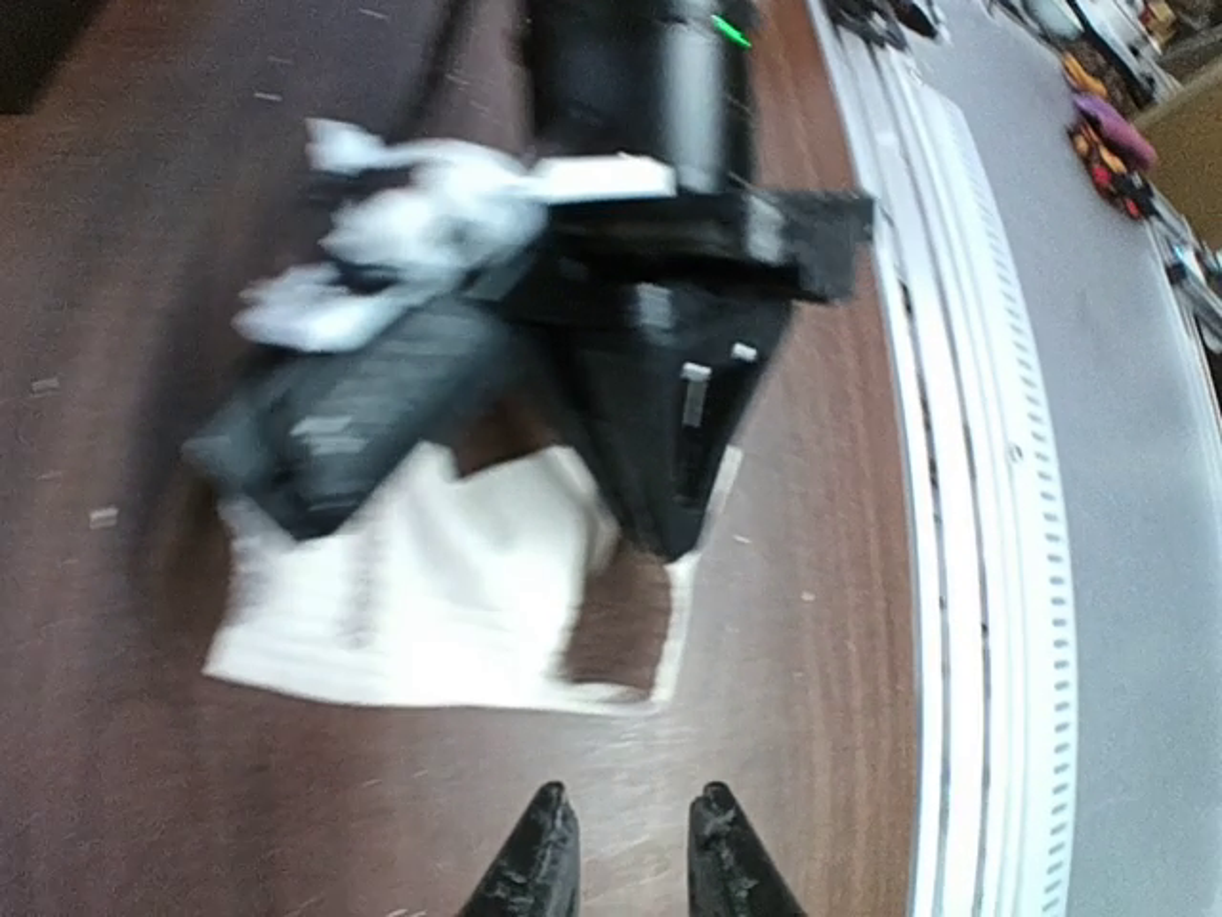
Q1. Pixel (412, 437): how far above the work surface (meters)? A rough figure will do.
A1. Roughly 0.09 meters

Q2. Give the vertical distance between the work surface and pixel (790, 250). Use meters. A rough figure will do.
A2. Roughly 0.11 meters

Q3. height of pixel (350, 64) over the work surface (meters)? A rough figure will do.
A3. Roughly 0.00 meters

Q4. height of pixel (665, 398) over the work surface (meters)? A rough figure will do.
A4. Roughly 0.07 meters

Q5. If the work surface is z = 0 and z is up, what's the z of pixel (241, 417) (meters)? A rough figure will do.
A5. Roughly 0.10 meters

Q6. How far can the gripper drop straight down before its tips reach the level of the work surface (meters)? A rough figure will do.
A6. Roughly 0.09 meters

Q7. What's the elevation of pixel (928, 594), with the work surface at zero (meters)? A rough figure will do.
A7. Roughly 0.00 meters

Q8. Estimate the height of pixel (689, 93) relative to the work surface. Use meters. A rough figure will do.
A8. Roughly 0.10 meters

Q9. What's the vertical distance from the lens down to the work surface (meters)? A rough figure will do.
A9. Roughly 0.18 meters

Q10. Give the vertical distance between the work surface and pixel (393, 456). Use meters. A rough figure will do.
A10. Roughly 0.09 meters

